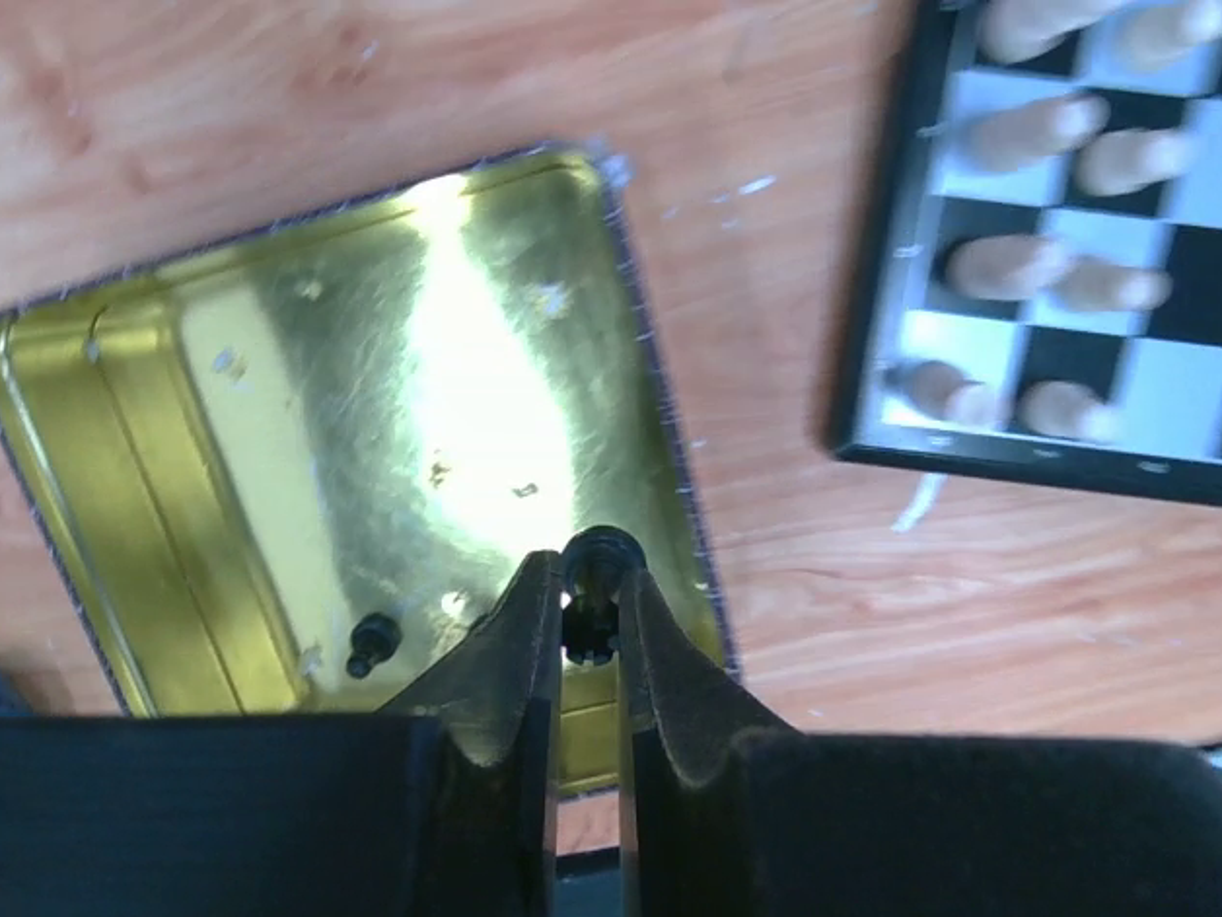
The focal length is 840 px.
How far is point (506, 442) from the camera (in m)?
0.263
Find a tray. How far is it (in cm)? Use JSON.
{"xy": [325, 413], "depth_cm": 26.3}
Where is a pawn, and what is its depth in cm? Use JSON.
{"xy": [1135, 156], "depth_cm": 20.7}
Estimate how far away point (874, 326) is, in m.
0.238
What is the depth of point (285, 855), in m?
0.031
